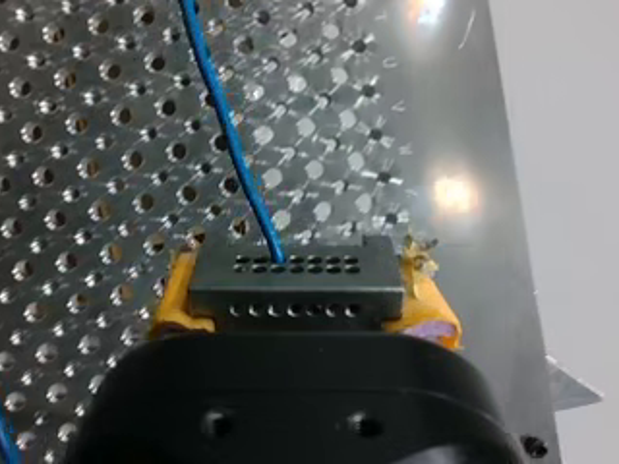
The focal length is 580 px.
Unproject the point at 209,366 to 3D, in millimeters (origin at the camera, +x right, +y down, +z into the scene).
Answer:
(-14, 18, 79)

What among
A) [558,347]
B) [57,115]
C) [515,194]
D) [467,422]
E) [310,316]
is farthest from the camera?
[558,347]

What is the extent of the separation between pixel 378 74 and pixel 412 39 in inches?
0.87

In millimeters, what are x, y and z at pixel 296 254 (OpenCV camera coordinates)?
(-3, 5, 122)

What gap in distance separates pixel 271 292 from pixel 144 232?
0.557 feet

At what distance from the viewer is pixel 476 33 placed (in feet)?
0.887

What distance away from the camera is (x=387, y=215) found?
0.902 ft

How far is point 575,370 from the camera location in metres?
0.309

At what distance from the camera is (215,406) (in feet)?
0.239

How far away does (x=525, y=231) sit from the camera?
282mm

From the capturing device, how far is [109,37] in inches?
10.08

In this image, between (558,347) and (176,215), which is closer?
(176,215)

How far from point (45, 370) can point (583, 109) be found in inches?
11.36

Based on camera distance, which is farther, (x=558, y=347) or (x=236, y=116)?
(x=558, y=347)

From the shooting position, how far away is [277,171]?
10.56 inches

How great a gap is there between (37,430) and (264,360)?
0.240 m

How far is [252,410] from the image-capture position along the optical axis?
72mm

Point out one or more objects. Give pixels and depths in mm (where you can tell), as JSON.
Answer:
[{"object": "blue cable", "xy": [231, 145]}, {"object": "connector", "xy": [293, 281], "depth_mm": 113}, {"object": "table", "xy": [2, 194], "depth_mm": 259}]
